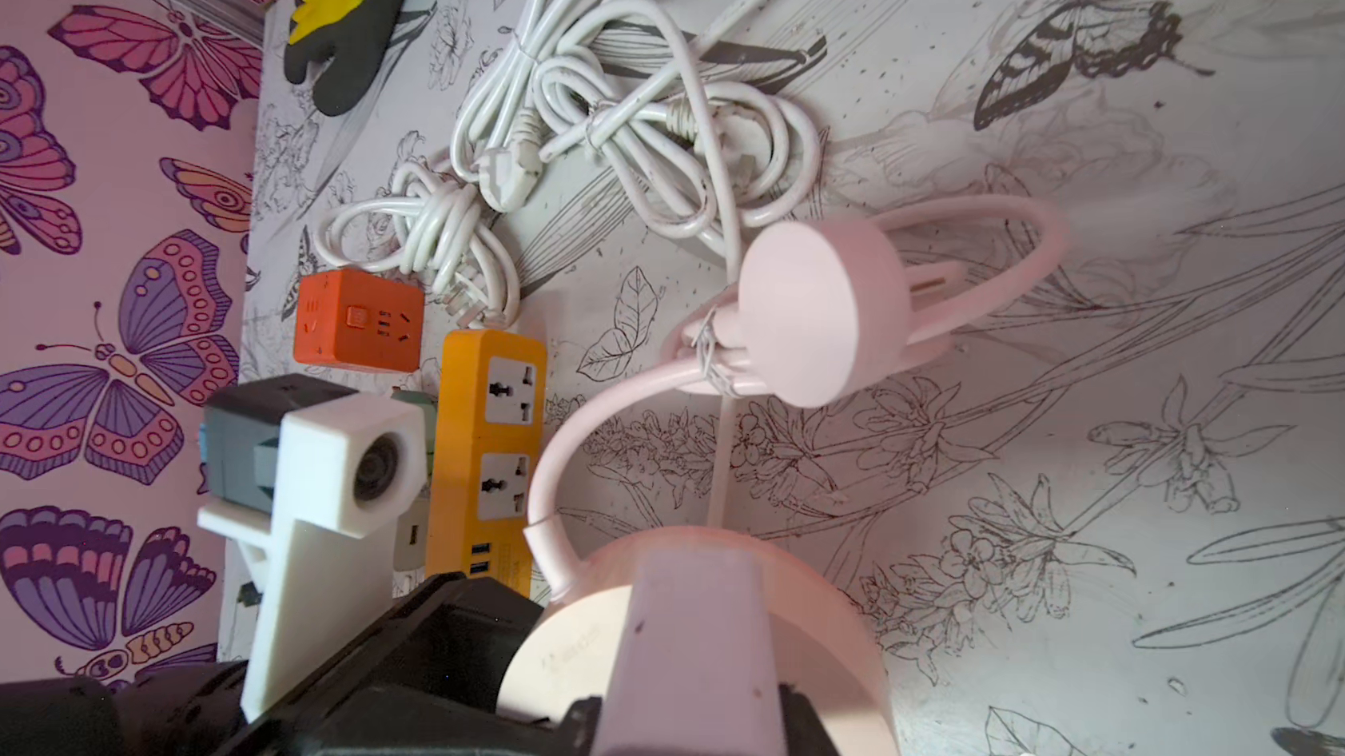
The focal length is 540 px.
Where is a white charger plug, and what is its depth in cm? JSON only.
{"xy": [694, 656], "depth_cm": 8.8}
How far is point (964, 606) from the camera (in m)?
0.199
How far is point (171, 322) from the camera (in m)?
0.600
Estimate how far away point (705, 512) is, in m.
0.262
